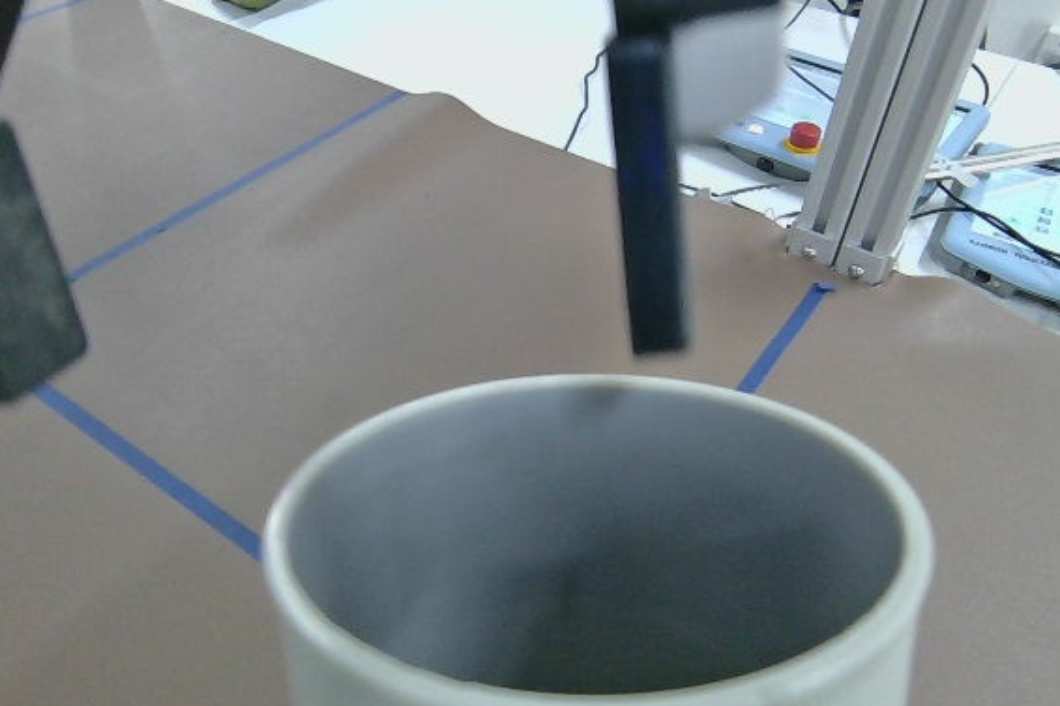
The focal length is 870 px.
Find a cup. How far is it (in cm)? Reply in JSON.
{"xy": [560, 588], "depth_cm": 16.9}
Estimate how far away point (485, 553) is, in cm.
16.4
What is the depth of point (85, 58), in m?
0.797
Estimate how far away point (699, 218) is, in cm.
62.5
